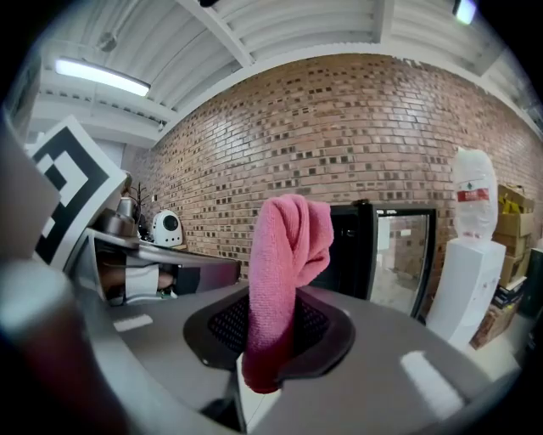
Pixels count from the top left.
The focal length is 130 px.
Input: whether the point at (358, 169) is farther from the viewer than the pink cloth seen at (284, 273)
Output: Yes
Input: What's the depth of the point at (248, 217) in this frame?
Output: 99.0 cm
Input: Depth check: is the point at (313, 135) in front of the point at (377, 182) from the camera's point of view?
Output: No
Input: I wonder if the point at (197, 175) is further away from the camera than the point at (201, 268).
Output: Yes
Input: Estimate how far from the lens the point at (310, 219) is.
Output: 8.6 cm
